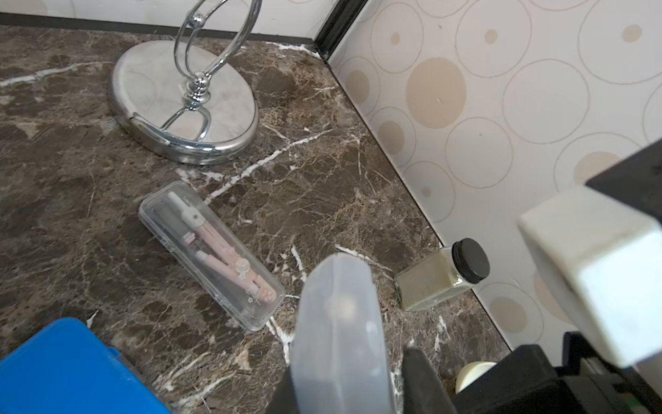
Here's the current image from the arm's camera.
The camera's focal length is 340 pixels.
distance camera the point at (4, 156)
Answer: It's about 271 millimetres away.
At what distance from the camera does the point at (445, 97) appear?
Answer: I'd say 517 millimetres.
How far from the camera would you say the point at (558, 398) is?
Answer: Around 128 millimetres.
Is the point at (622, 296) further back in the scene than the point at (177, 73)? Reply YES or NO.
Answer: NO.
